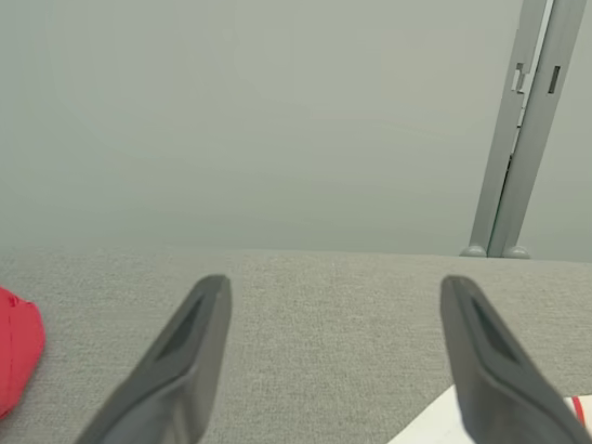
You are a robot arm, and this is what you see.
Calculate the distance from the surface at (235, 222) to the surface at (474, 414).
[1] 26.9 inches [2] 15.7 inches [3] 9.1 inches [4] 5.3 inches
1

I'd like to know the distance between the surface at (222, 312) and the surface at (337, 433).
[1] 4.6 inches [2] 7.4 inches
2

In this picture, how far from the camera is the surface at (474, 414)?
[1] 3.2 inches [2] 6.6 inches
1

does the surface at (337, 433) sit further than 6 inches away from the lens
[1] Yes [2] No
1

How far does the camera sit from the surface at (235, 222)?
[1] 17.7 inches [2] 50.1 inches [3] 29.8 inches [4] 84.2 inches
3

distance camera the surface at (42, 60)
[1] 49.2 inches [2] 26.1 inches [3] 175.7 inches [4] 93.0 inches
2

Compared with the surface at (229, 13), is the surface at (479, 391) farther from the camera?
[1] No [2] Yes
1

